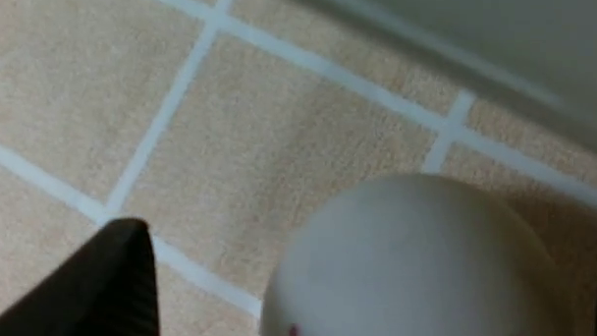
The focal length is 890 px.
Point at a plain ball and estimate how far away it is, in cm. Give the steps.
Position in the image: (415, 294)
Endpoints: (270, 280), (562, 280)
Span in the image = 562 - 270 = 292 px
Physical span: about 3.6 cm
Distance = focal length * physical span / span in the image = 890 * 3.6 / 292 = 11.0 cm
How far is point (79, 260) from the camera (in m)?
0.103
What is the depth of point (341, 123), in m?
0.148
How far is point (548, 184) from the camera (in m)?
0.136
